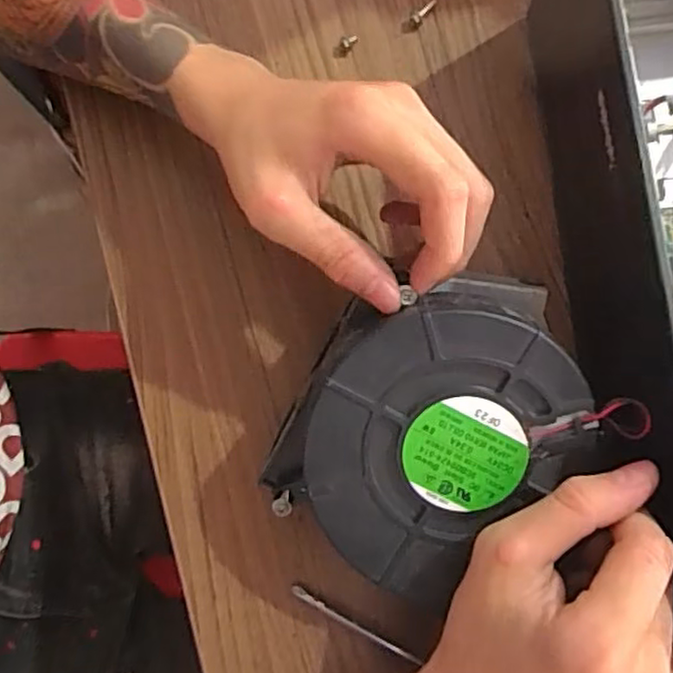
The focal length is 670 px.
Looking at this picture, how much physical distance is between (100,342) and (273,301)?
0.385 meters

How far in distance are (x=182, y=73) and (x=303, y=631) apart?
0.262m

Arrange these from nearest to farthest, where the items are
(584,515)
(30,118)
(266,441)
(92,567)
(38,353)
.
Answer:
(584,515) → (266,441) → (92,567) → (38,353) → (30,118)

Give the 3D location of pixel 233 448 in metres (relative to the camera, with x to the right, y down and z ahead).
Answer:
(-0.051, 0.056, 0.335)

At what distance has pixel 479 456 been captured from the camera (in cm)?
26.1

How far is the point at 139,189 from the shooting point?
1.191ft

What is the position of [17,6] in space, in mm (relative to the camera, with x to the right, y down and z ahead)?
(-155, -161, 326)

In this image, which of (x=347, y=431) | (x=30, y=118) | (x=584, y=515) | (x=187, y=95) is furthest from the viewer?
(x=30, y=118)

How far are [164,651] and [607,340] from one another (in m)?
0.505

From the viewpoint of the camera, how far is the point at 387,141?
238mm

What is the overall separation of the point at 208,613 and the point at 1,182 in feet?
3.765

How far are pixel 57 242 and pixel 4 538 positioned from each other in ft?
2.882

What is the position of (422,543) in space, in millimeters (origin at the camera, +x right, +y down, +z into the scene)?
(35, 84, 273)

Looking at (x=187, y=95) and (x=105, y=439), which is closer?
(x=187, y=95)

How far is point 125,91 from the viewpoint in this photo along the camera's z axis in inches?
12.82

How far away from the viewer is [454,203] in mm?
235

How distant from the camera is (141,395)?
343 mm

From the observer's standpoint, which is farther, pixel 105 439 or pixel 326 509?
pixel 105 439

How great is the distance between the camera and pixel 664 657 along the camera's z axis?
0.215m

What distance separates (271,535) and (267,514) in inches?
0.40

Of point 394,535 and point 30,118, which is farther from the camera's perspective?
point 30,118

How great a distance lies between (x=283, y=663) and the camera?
1.033 ft

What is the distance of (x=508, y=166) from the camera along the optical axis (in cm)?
35.3
